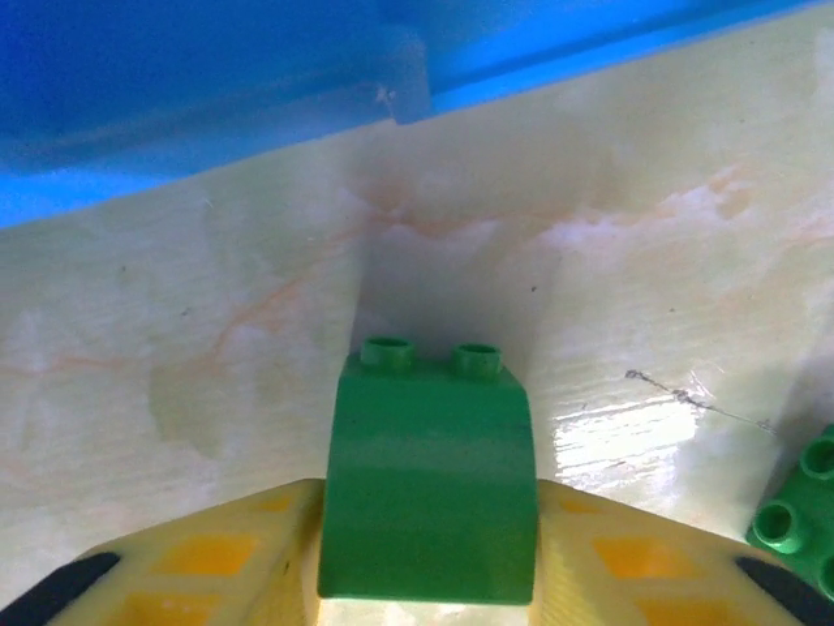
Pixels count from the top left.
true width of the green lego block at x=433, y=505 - 1.3 inches
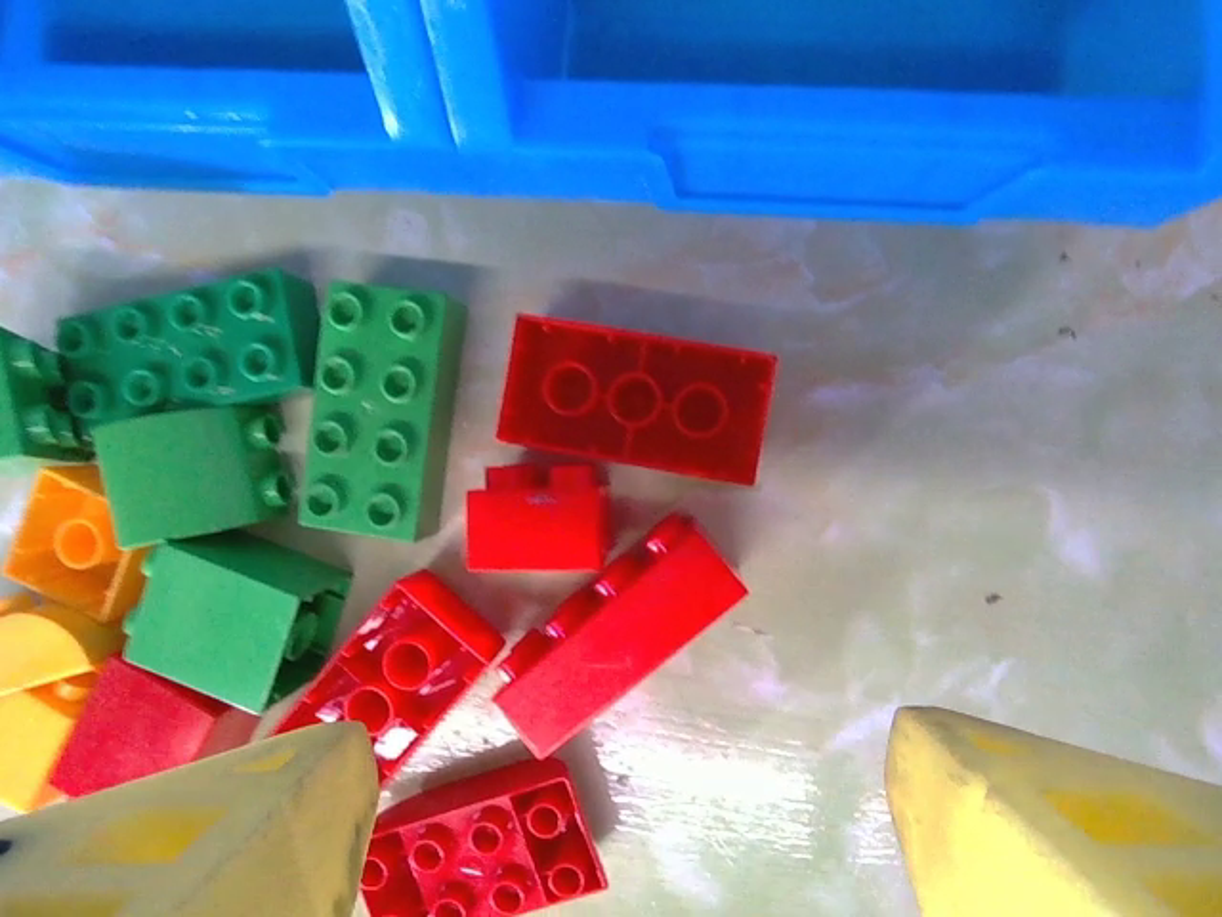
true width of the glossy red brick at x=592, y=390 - 1.2 inches
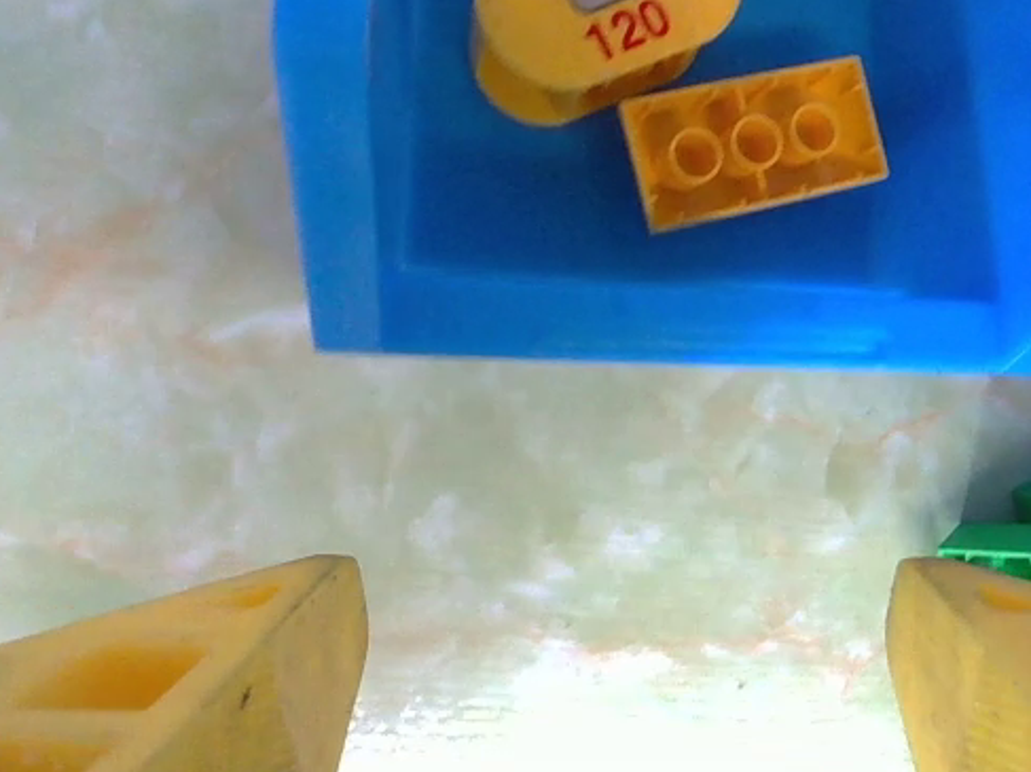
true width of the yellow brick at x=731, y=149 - 1.3 inches
